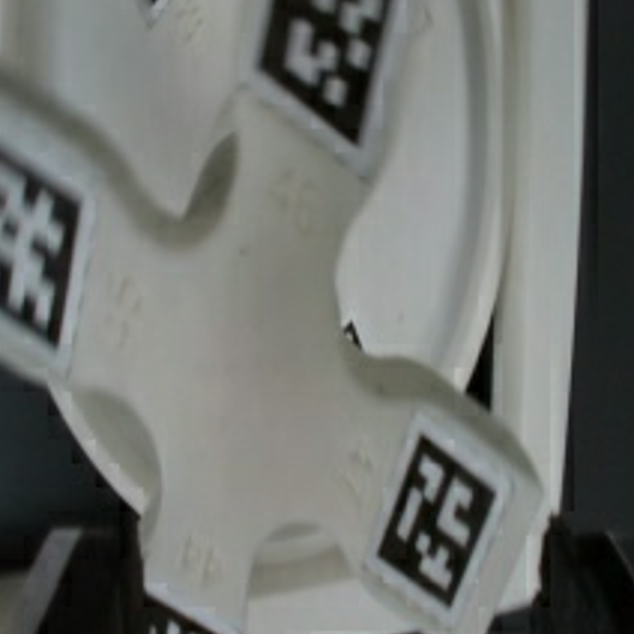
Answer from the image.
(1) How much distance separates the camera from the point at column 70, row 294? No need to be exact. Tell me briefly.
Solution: About 10 cm.
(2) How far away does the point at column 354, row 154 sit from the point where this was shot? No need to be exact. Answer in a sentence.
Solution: It's 9 cm away.
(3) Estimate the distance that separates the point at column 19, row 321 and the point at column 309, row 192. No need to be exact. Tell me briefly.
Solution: 6 cm or so.
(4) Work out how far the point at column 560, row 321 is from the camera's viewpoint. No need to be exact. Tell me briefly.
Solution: Estimated at 20 cm.
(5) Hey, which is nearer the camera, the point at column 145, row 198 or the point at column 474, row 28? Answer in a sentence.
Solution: It's the point at column 145, row 198.
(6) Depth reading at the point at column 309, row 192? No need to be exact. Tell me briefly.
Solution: Around 9 cm.
